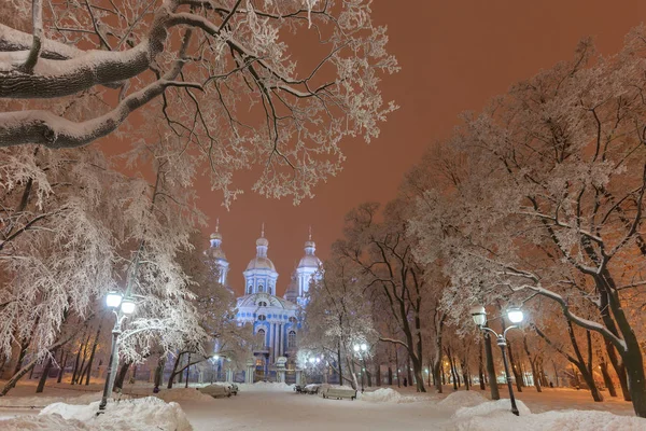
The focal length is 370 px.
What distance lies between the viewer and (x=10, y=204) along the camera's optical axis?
37.4 ft

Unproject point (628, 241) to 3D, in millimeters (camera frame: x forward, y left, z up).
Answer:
(10516, -8675, -750)

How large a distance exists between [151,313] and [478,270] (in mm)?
11991

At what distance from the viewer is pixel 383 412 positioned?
15.9 m

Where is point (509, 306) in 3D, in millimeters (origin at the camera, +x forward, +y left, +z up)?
(11617, -5865, -2857)

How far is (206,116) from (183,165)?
2051mm

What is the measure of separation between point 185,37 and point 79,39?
2.86 meters

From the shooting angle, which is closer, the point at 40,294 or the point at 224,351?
the point at 40,294

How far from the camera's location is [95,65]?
4.34 m

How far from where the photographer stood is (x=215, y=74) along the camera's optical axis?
7.08m

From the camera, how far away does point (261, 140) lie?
29.0 ft

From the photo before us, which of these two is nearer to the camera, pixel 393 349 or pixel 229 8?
pixel 229 8

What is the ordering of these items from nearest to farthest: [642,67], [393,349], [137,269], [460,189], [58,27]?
[58,27] → [642,67] → [137,269] → [460,189] → [393,349]

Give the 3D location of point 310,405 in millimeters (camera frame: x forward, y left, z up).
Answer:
(19359, 648, -9943)

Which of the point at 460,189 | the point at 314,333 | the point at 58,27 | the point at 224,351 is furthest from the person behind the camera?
the point at 314,333

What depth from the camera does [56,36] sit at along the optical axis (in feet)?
25.2

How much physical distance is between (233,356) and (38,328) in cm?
2368

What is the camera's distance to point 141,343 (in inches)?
535

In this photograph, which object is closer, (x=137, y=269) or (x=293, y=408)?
(x=137, y=269)

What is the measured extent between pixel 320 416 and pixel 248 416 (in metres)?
2.82

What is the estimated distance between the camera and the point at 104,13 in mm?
7598

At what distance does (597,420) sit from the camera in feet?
26.4

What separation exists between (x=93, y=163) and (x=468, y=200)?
13.6 metres
